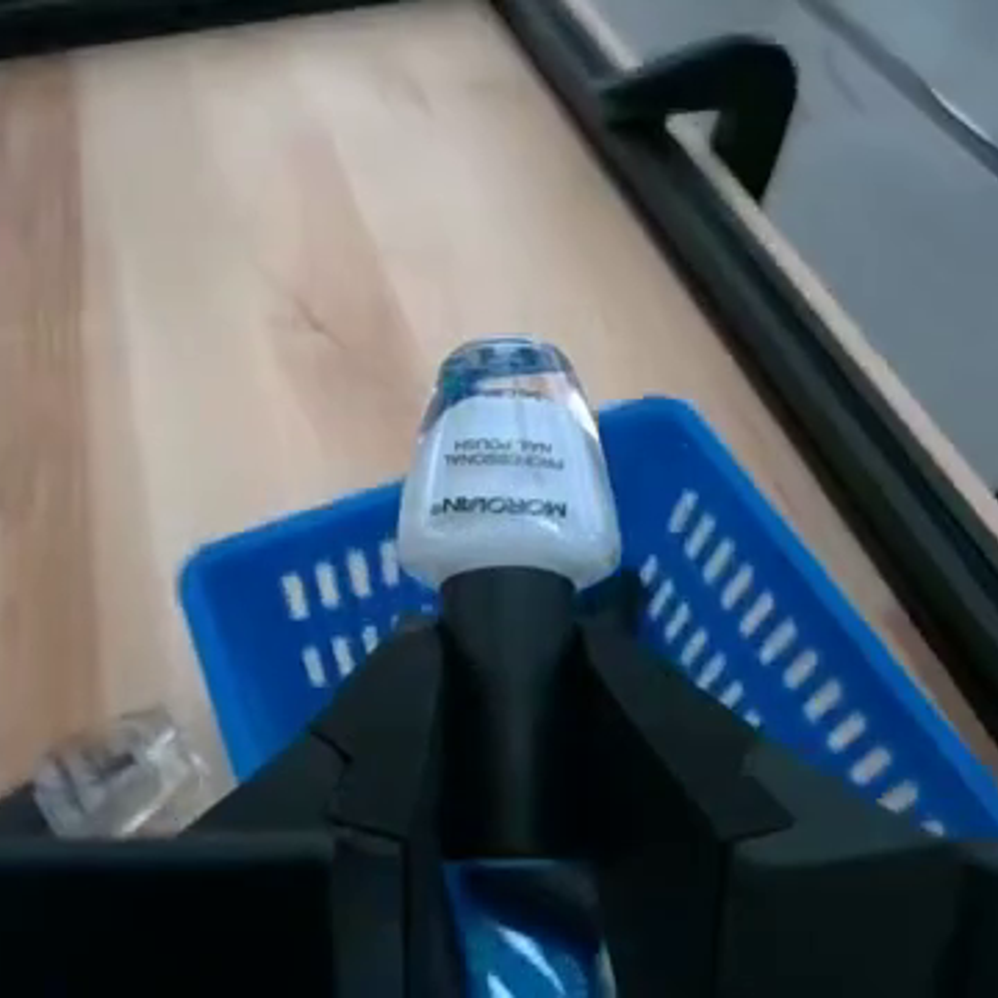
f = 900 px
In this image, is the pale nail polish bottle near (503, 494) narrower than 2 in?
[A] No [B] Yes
[B] Yes

